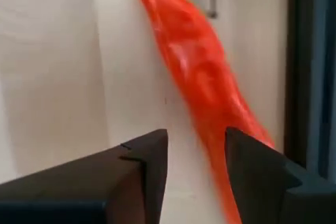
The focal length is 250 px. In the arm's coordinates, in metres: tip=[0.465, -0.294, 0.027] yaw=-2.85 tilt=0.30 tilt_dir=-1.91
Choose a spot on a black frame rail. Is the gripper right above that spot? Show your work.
Black frame rail: at (313, 61)
Going straight down, the gripper lands at: (182, 135)
Offset right in the picture ≈ 0.058 m
Offset up in the picture ≈ 0.036 m
Picture right, in the arm's axes = (cos(yaw), sin(yaw)) = (cos(-2.85), sin(-2.85)) = (-0.958, -0.287)
Picture up, in the arm's axes = (-sin(yaw), cos(yaw)) = (0.287, -0.958)
Move = offset right * picture right + offset up * picture up = 0.058 * (-0.958, -0.287) + 0.036 * (0.287, -0.958) = (-0.045, -0.051) m
Goal = tip + move = (0.465, -0.294) + (-0.045, -0.051) = (0.420, -0.345) m
Distance to move = sqrt((-0.045)^2 + (-0.051)^2) = 0.068 m
Lined up (within 0.02 m)? 0.068 >= 0.02, so no
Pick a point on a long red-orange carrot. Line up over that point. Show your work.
Long red-orange carrot: at (190, 69)
Going straight down, the gripper lands at: (182, 135)
Offset right in the picture ≈ -0.003 m
Offset up in the picture ≈ 0.032 m
Picture right, in the arm's axes = (cos(yaw), sin(yaw)) = (cos(-2.85), sin(-2.85)) = (-0.958, -0.287)
Picture up, in the arm's axes = (-sin(yaw), cos(yaw)) = (0.287, -0.958)
Move = offset right * picture right + offset up * picture up = -0.003 * (-0.958, -0.287) + 0.032 * (0.287, -0.958) = (0.012, -0.030) m
Goal = tip + move = (0.465, -0.294) + (0.012, -0.030) = (0.477, -0.324) m
Distance to move = sqrt(0.012^2 + (-0.030)^2) = 0.032 m
Lined up before moving (within 0.02 m)? 0.032 >= 0.02, so no
